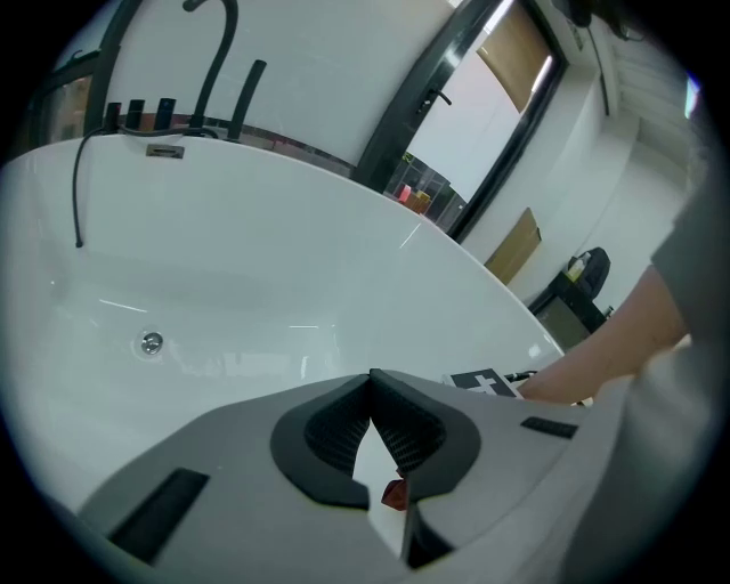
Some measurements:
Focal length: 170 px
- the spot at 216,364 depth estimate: 32.0 cm.
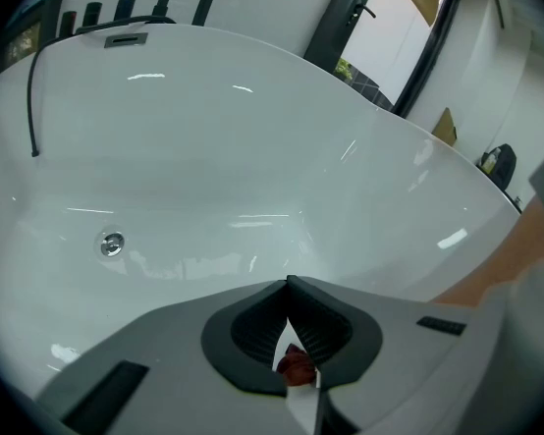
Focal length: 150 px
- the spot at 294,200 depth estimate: 44.9 cm.
